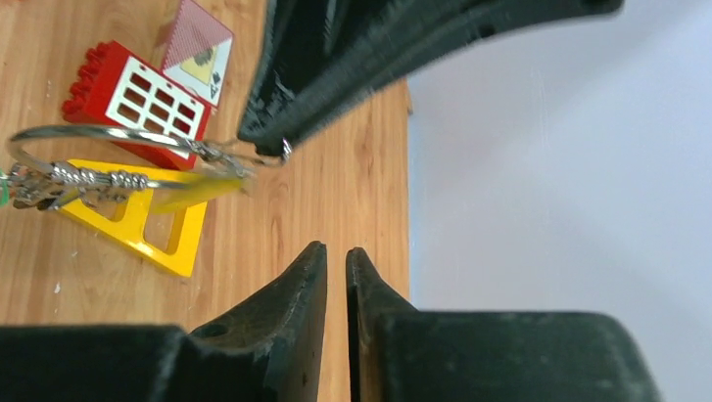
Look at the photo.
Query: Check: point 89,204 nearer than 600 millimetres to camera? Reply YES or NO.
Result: YES
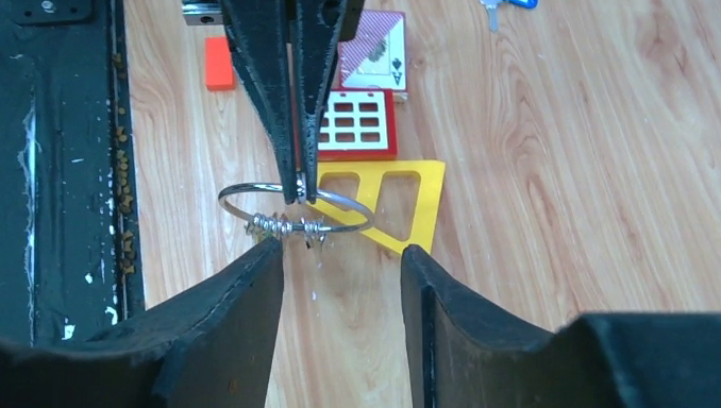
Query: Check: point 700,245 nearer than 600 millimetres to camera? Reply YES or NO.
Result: YES
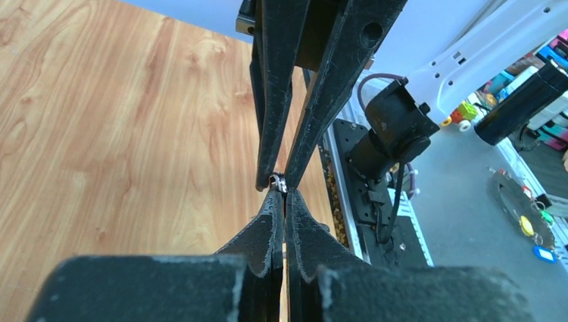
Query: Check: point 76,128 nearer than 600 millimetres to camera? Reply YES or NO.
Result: YES
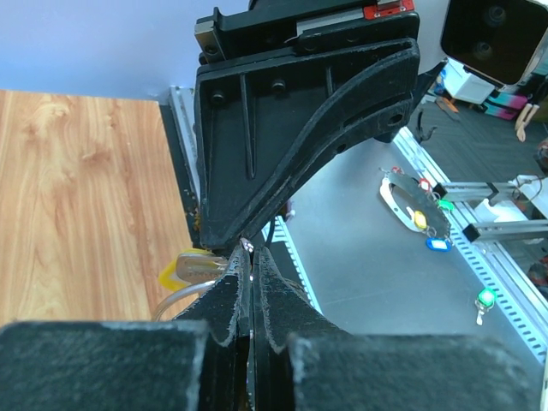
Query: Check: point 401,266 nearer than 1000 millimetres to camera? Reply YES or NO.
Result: YES
